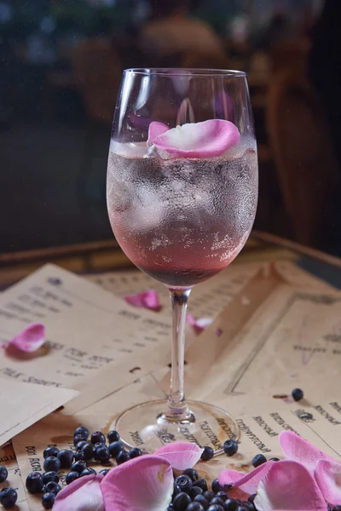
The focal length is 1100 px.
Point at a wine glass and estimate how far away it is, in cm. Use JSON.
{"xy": [182, 215], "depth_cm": 61.5}
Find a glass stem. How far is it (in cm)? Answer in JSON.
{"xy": [177, 358], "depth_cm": 68.9}
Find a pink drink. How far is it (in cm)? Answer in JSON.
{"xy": [181, 211], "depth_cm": 61.4}
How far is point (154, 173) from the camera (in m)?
0.612
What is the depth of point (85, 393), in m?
0.716
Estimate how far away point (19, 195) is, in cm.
95.1
